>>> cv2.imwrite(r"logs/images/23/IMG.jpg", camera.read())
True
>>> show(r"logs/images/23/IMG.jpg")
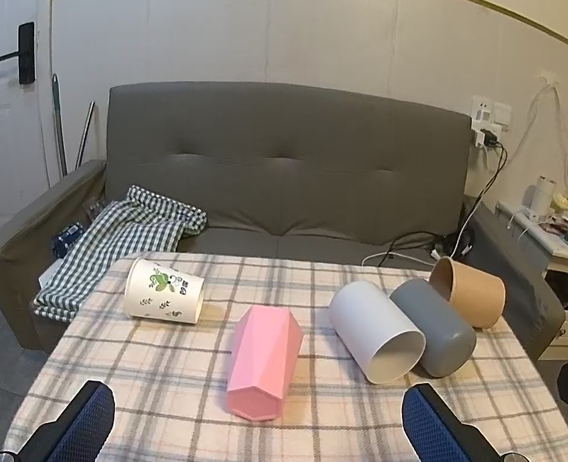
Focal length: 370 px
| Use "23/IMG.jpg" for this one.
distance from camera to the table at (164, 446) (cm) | 25.2 |
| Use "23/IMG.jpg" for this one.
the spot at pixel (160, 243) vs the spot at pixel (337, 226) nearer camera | spot at pixel (160, 243) |
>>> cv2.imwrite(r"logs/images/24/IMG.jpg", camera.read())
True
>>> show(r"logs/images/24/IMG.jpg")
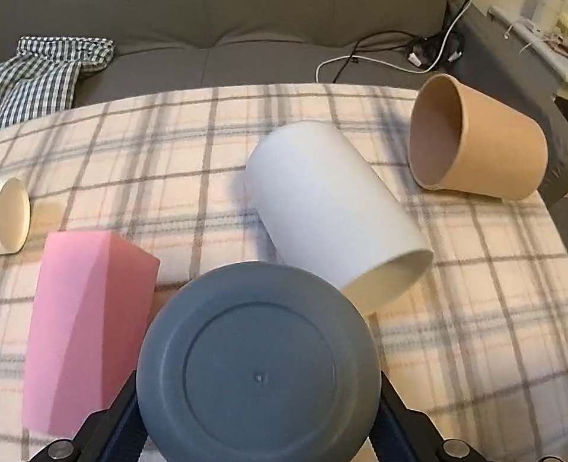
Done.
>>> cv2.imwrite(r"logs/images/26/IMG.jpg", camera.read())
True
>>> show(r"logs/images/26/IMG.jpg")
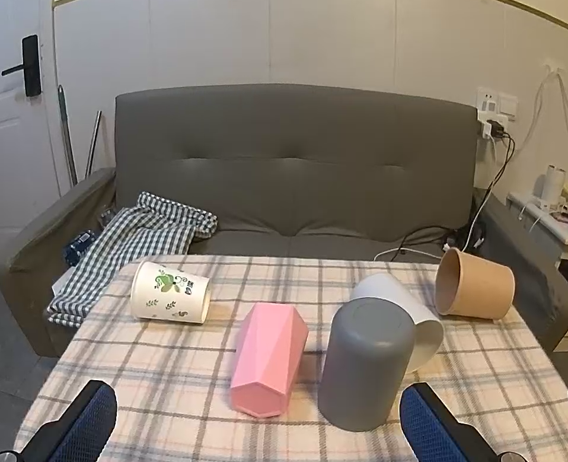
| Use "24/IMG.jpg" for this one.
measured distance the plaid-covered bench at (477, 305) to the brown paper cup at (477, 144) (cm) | 10.5 |
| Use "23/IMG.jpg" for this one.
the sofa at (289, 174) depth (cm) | 108.3 |
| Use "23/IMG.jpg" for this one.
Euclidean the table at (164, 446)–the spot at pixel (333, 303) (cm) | 23.5 |
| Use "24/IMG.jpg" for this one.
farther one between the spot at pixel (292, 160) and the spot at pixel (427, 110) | spot at pixel (427, 110) |
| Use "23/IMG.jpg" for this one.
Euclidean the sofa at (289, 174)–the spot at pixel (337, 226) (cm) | 21.5 |
